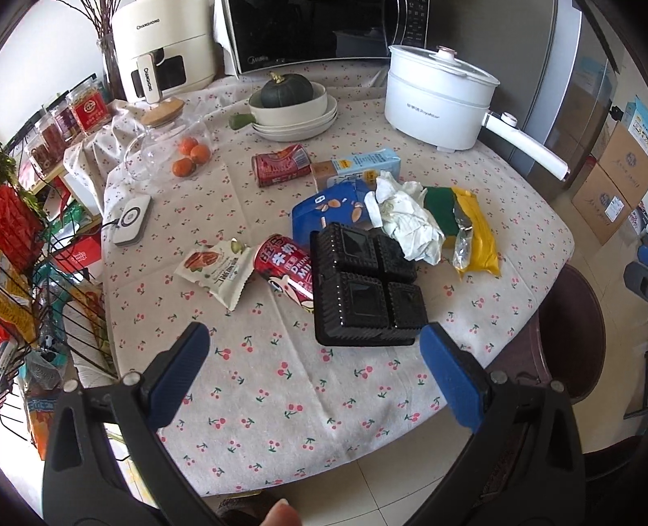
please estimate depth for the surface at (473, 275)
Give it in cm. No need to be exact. 27
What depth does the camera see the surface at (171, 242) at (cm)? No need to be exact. 31
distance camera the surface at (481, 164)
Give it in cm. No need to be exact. 41
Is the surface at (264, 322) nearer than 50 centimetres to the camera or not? yes
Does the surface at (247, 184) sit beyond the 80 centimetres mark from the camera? no
